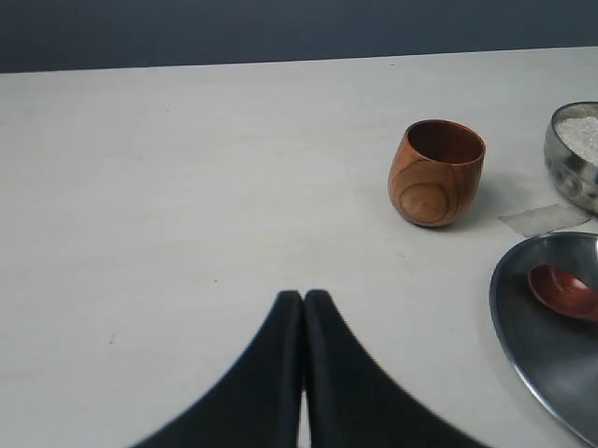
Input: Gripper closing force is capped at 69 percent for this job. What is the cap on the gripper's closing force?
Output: 69 percent
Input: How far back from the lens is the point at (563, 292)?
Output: approximately 355 mm
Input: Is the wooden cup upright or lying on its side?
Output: Upright
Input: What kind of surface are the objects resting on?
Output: A white tabletop
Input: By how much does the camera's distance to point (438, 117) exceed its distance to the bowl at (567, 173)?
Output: approximately 141 mm
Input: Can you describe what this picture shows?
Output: A mostly empty white table has a brown wooden cup, a metal bowl with white contents and a dark round dish holding a red object on its right side, with dark gripper fingers at the bottom.
